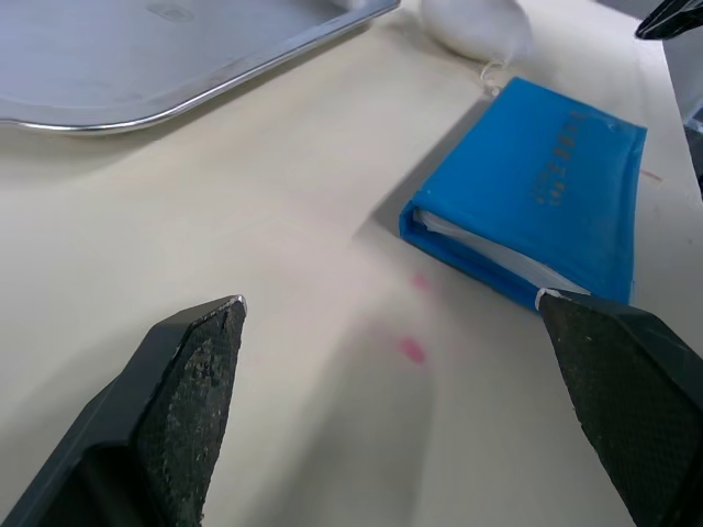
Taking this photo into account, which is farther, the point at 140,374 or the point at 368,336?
the point at 368,336

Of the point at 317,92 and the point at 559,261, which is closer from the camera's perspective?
the point at 559,261

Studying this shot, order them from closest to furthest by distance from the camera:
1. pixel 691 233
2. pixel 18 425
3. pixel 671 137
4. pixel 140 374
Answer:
pixel 140 374
pixel 18 425
pixel 691 233
pixel 671 137

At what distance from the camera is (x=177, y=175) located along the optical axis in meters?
0.166

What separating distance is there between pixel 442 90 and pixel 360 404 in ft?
0.730

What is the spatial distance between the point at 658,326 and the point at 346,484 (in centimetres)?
7.8

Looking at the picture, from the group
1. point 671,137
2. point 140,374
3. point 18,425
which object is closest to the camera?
point 140,374

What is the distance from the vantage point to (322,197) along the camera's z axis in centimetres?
17.9

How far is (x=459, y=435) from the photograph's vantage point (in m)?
0.123

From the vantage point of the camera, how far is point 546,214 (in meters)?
0.172

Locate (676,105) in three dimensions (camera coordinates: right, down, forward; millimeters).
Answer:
(288, -139, 375)

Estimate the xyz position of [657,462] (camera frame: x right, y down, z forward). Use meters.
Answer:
(0.046, 0.030, 0.063)

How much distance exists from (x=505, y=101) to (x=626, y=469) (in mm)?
210

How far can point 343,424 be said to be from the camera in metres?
0.117

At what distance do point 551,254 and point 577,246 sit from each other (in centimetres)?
1.4

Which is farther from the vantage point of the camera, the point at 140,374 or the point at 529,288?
the point at 529,288

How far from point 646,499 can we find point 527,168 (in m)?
0.154

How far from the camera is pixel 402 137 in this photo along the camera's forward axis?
0.737 feet

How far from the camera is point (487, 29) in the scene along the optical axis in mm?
305

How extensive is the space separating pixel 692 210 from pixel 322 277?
0.769ft

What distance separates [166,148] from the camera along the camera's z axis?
0.175 meters

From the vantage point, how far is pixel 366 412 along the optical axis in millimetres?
121

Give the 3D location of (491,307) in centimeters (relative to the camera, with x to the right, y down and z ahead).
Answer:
(5.3, 1.7, 16.1)
